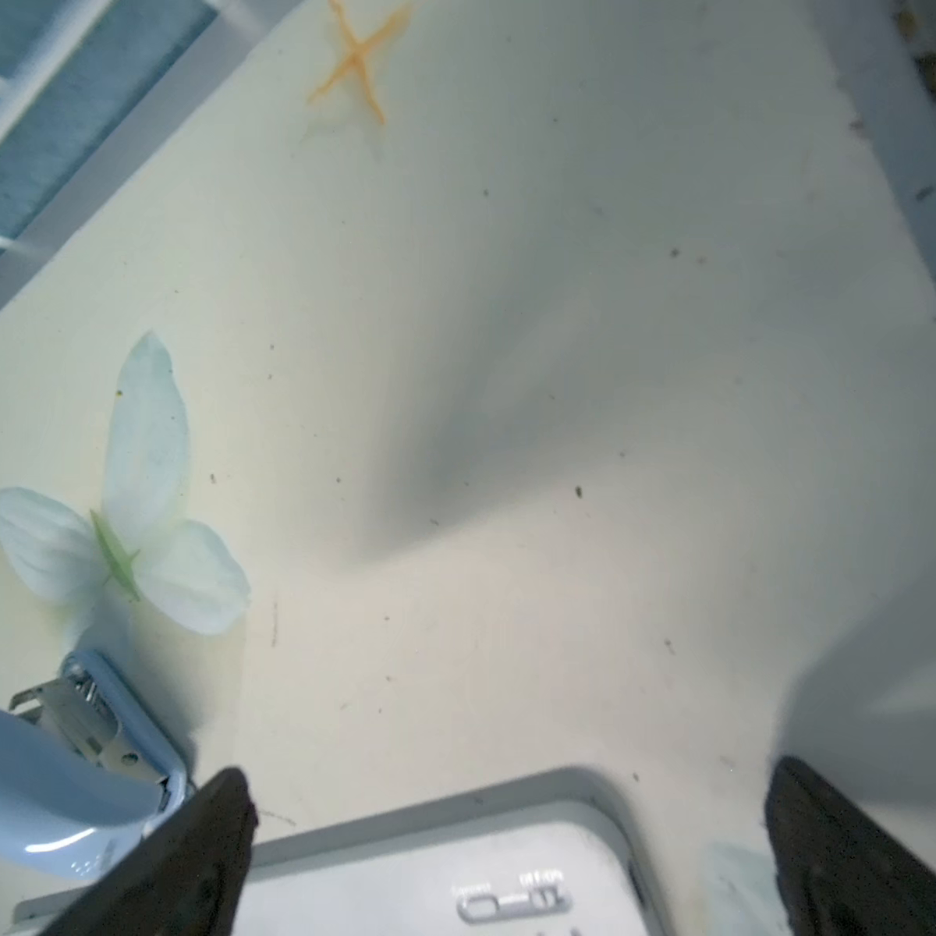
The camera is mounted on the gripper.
Query: Tell me which way, left or right, the TCP should go for the light-blue stapler at (15, 786). Answer in a sentence.
Result: The answer is left.
Query: Along the gripper's axis, how far is the light-blue stapler at (15, 786) ahead of the jaws? No need to be exact. Tell me briefly.
Result: Roughly 20 millimeters.
Query: In the image, to point at the light-blue stapler at (15, 786), up or down for the end effector? Answer in a sentence.
Result: Shift down.
